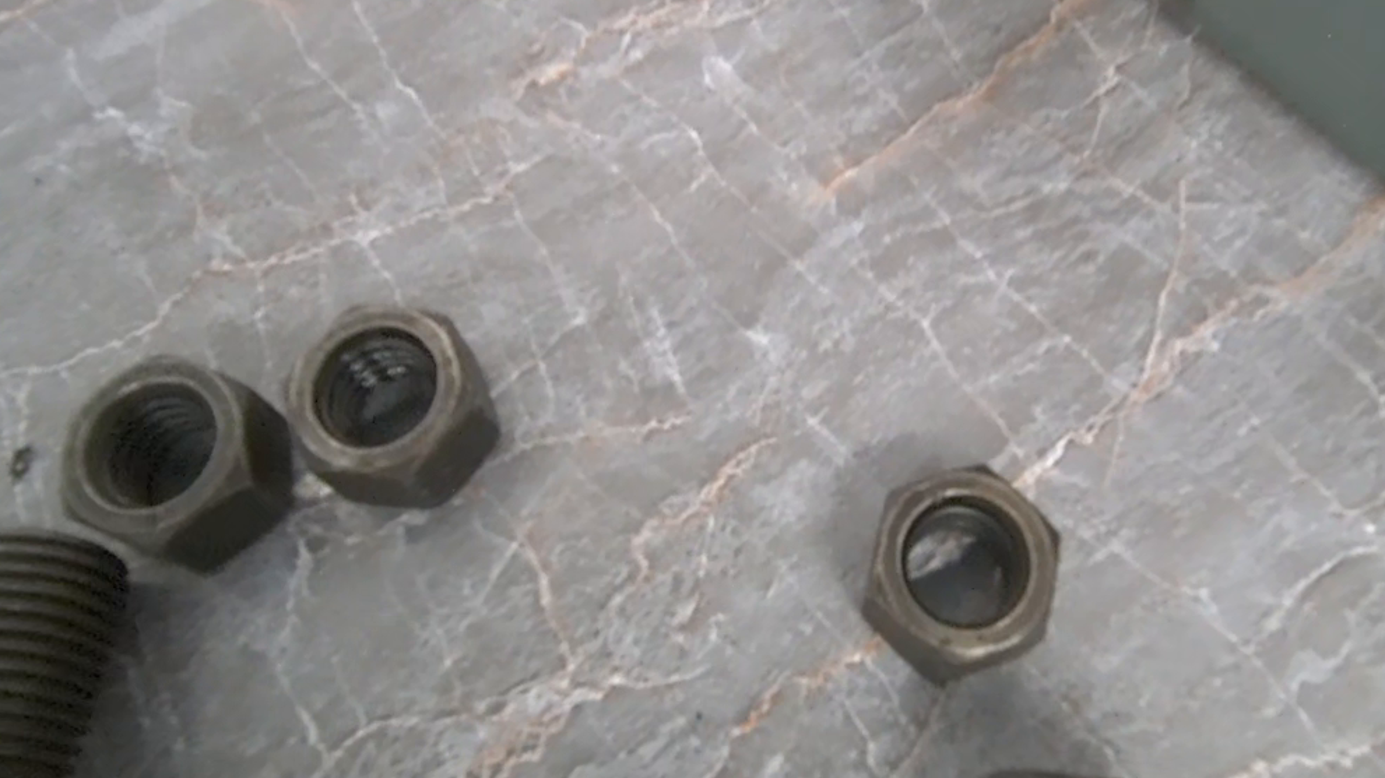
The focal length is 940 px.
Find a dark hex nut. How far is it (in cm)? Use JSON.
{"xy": [966, 558], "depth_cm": 11.7}
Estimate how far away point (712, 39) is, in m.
0.141
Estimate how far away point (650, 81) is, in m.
0.138
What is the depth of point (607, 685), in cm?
11.2
